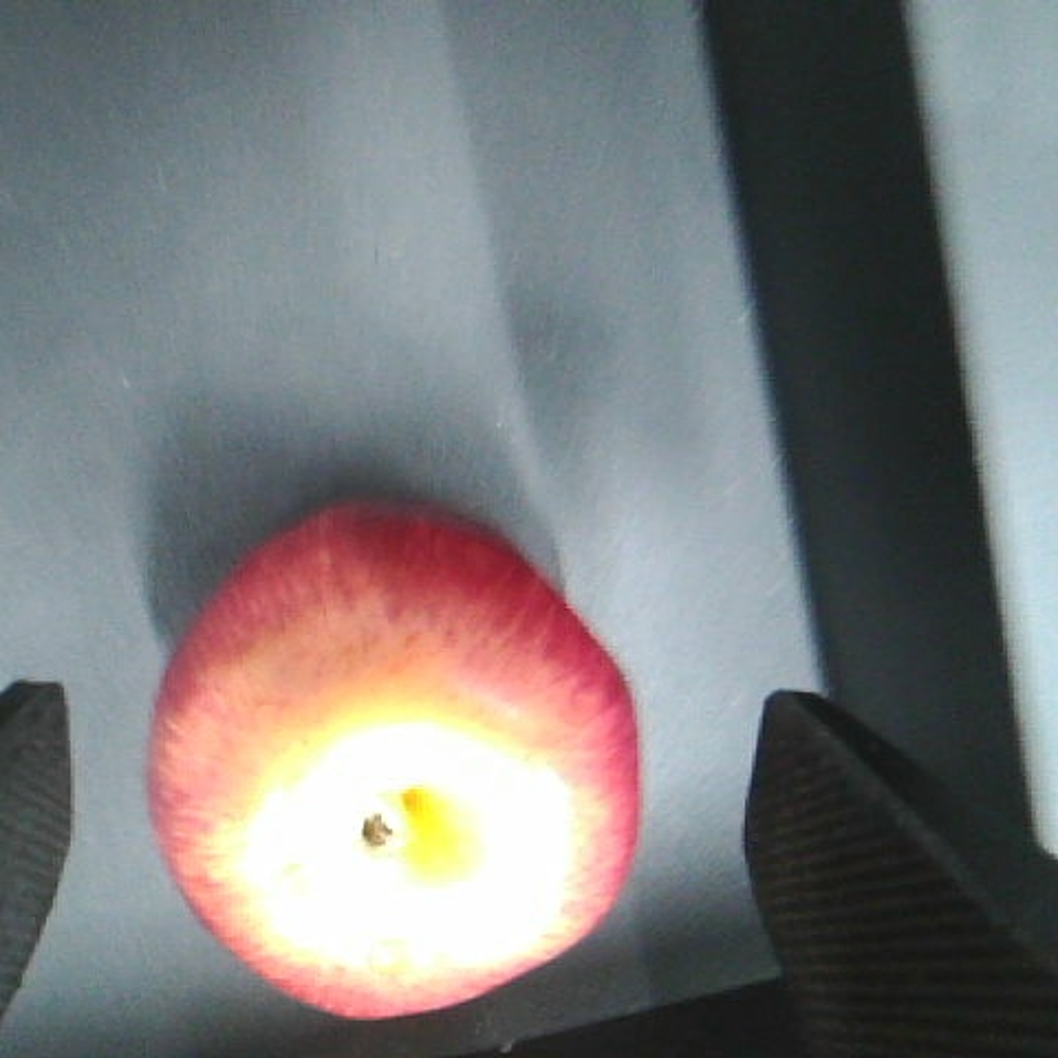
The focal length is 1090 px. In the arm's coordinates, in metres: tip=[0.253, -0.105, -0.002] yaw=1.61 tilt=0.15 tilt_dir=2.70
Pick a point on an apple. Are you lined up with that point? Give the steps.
Apple: at (395, 761)
Spot straight below the gripper: (420, 690)
Gap right in the picture ≈ -0.003 m
Gap up in the picture ≈ -0.009 m
Picture right, in the arm's axes = (cos(yaw), sin(yaw)) = (cos(1.61), sin(1.61)) = (-0.039, 0.999)
Picture up, in the arm's axes = (-sin(yaw), cos(yaw)) = (-0.999, -0.039)
Move = gap right × picture right + gap up × picture up = -0.003 × (-0.039, 0.999) + (-0.009) × (-0.999, -0.039) = (0.009, -0.003) m
Target = tip + move = (0.253, -0.105) + (0.009, -0.003) = (0.262, -0.108) m
Length of the move = √(0.009² + (-0.003)²) = 0.009 m
Lined up (within 0.02 m)? 0.009 < 0.02, so yes
